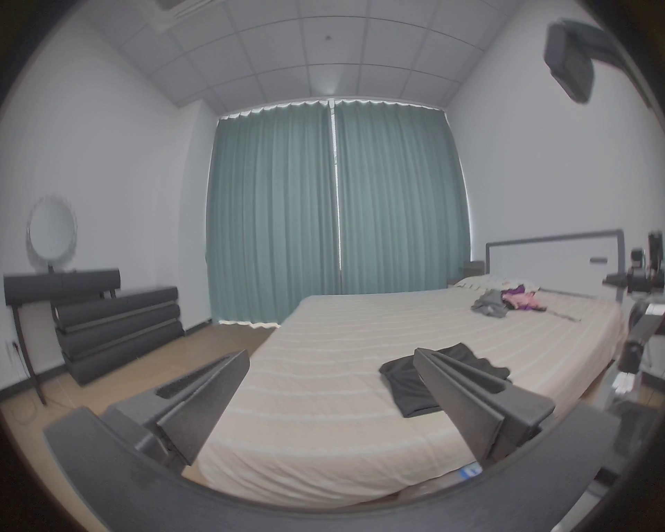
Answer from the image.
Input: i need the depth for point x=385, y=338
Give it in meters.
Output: Somewhere near 0.67 meters.
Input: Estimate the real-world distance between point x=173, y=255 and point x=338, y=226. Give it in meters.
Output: They're about 1.82 meters apart.
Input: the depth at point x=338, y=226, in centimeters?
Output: Point x=338, y=226 sits about 195 centimeters away.
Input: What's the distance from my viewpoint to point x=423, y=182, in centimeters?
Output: I'd say 192 centimeters.
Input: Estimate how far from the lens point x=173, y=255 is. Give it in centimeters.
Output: The depth is 150 centimeters.
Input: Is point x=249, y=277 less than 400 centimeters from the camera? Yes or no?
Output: Yes.
